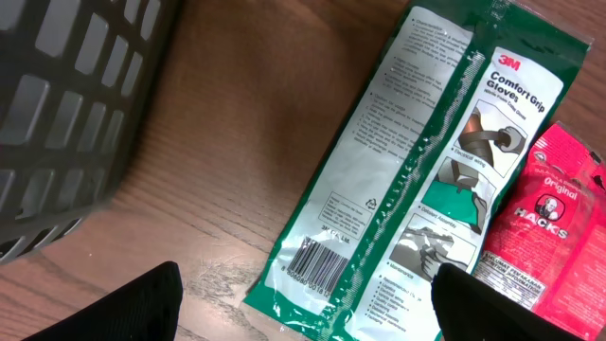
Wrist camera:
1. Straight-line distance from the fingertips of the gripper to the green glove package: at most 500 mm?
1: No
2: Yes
2
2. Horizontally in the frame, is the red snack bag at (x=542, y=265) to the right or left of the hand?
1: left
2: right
2
